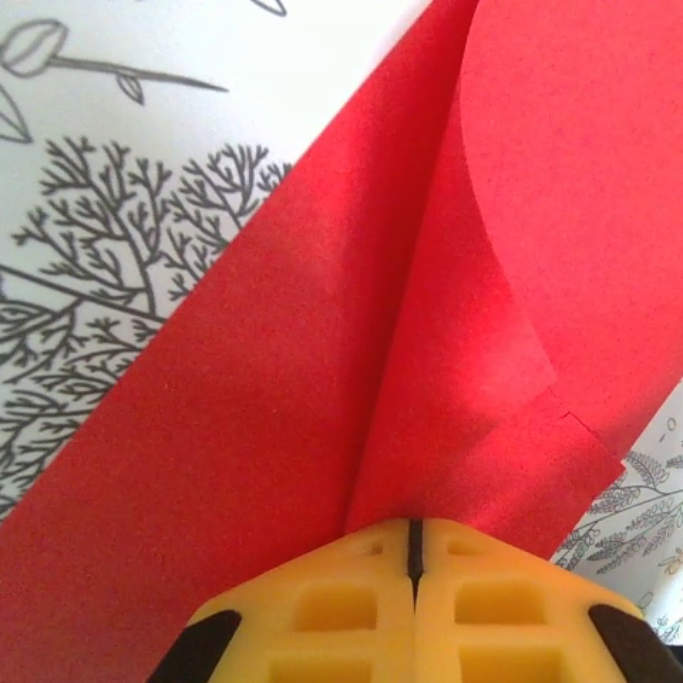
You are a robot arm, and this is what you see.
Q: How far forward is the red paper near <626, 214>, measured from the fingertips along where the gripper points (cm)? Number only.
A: 2.8
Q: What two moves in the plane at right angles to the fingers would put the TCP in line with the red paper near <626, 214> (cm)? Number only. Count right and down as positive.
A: [+3.7, -5.0]
